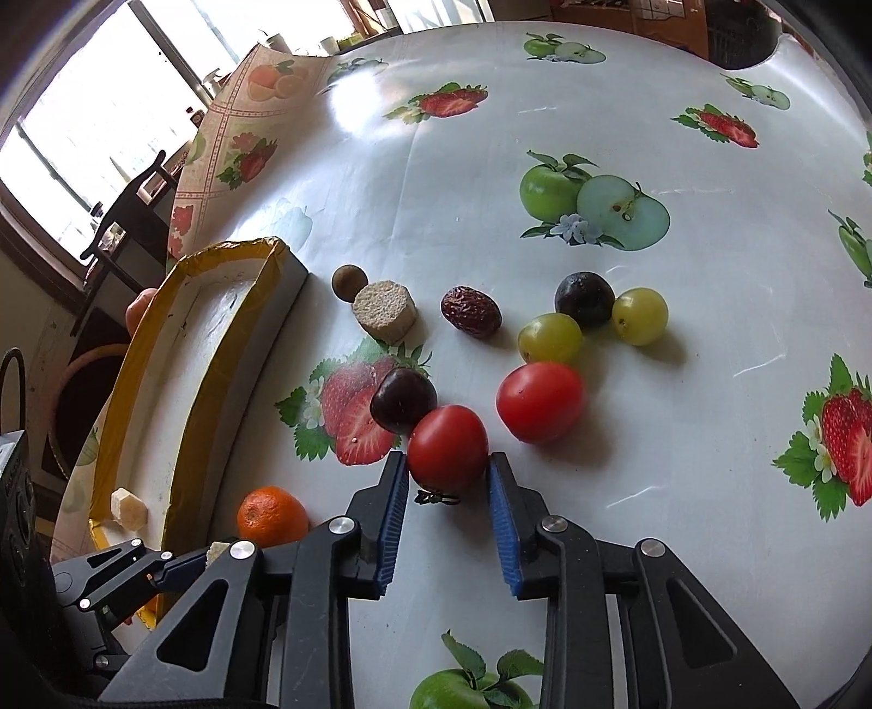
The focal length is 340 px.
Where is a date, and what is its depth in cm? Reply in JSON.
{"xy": [471, 311], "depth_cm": 14.9}
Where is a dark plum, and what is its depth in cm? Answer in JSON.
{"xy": [404, 400], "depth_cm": 13.6}
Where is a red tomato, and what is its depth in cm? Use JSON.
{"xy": [447, 446], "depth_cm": 11.0}
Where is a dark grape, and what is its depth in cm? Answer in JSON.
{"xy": [583, 300], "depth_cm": 13.0}
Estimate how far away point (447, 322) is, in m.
0.169
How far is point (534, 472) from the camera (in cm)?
12.2
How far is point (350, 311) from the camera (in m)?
0.195
